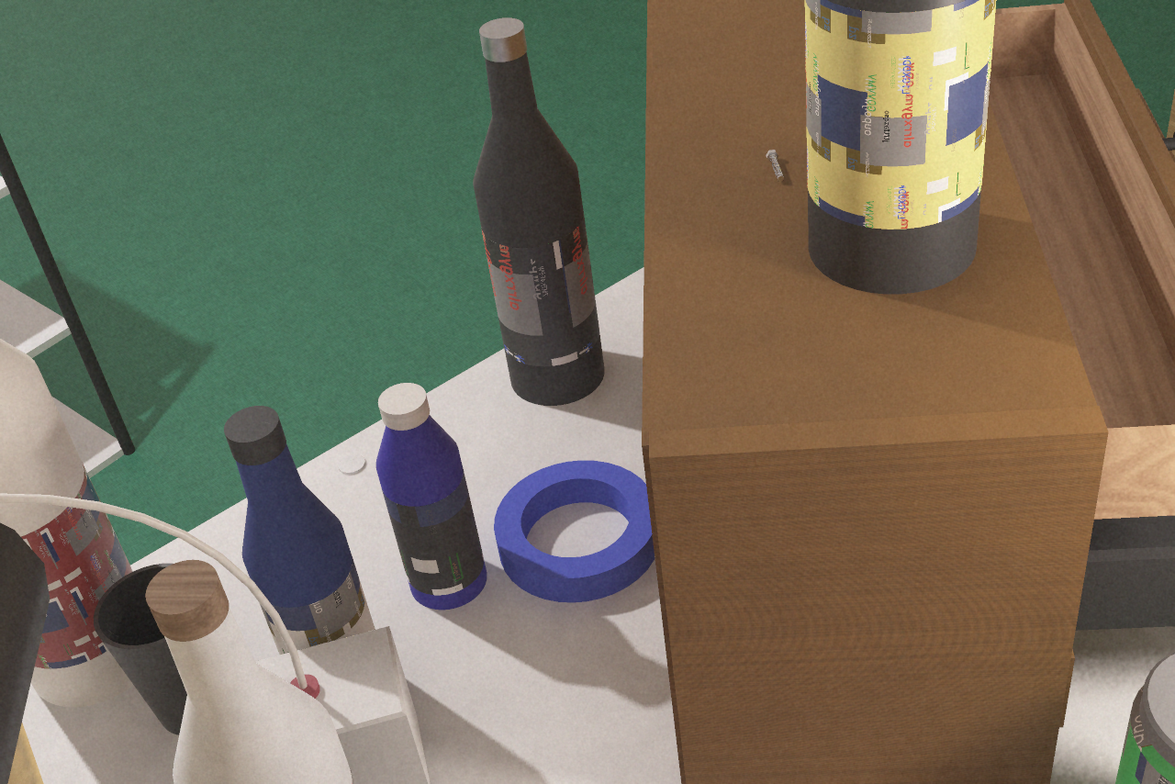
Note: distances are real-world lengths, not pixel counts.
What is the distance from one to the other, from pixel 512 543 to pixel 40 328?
147.6 centimetres

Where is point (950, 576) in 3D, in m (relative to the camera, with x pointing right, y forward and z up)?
(0.178, 0.702, -0.091)

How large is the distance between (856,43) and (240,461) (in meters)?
0.39

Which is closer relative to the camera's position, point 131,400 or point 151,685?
point 151,685

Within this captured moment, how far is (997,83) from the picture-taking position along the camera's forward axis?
1.04 m

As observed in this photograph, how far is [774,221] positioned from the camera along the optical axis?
79.2 cm

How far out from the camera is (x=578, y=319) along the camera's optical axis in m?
1.07

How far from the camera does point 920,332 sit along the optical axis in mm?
705

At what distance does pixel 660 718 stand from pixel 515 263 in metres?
0.34

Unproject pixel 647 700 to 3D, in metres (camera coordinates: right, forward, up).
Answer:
(0.037, 0.890, -0.192)

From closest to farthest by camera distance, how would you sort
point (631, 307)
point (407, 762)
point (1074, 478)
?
point (1074, 478) → point (407, 762) → point (631, 307)

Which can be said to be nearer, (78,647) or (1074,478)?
(1074,478)

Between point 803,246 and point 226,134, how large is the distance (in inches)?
103.04

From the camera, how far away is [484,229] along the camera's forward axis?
103.4 cm

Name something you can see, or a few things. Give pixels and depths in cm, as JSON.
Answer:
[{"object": "bolt", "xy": [774, 161], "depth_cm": 83.1}]

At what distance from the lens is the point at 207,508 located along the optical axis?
2246mm

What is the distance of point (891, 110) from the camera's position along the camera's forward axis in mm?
663

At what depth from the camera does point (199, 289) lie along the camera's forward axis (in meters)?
2.72
